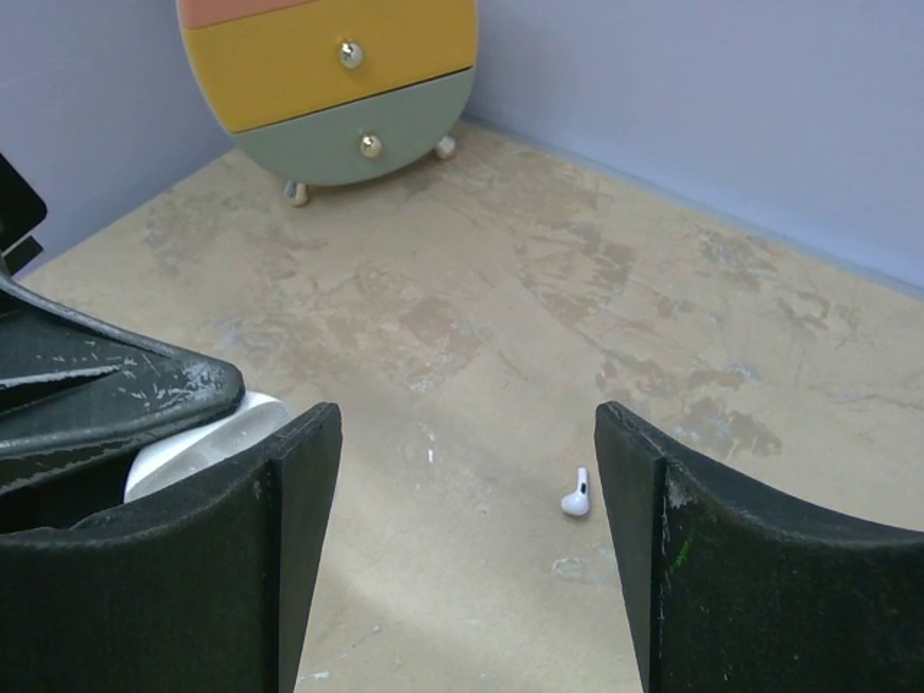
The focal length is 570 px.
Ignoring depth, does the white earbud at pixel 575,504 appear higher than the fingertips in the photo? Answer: no
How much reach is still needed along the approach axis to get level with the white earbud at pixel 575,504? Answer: 6.4cm
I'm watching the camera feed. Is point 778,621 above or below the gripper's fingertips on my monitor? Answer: below
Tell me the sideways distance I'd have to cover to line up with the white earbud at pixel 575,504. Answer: right 6.5cm
